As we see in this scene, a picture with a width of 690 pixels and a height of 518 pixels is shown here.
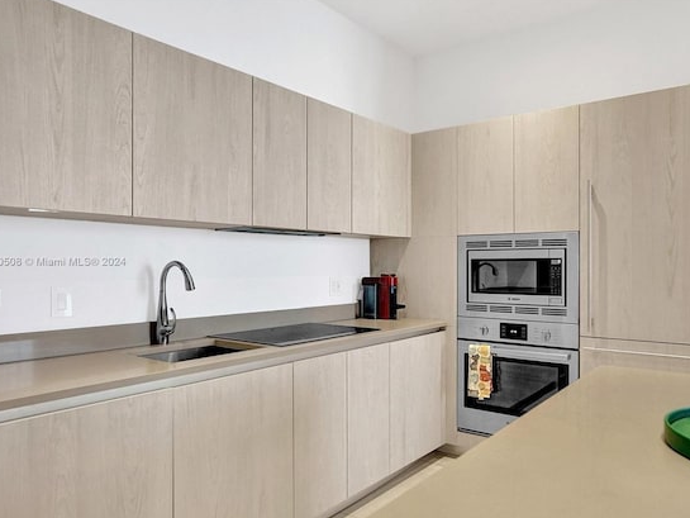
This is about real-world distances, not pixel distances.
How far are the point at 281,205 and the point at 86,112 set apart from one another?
3.06 feet

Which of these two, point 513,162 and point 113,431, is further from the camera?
point 513,162

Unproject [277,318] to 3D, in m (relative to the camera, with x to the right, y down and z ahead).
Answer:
(-0.38, 0.34, 2.88)

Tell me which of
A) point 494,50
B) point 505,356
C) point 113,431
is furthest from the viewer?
point 494,50

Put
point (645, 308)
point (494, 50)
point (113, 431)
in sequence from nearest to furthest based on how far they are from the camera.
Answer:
1. point (113, 431)
2. point (645, 308)
3. point (494, 50)

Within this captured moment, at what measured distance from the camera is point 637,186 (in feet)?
8.48

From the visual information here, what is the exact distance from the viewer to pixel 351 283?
3444 millimetres

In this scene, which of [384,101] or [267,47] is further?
[384,101]

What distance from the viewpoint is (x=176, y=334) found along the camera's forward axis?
239cm

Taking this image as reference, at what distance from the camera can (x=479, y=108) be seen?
12.2 ft

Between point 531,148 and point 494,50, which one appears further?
point 494,50

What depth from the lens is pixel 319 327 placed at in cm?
290

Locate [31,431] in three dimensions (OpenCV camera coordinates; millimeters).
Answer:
(-863, 475, 1435)

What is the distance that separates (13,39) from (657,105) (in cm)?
279

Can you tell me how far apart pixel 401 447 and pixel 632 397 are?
1745 millimetres

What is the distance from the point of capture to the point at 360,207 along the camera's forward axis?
297cm

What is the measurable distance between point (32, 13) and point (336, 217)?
158 centimetres

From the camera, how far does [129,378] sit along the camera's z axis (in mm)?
1641

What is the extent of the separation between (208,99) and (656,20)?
8.91 ft

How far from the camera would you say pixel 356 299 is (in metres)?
3.47

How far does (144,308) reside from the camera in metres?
2.29

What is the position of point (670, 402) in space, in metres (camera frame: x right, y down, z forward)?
(0.85, 0.38, 1.29)

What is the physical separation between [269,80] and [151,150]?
3.72ft
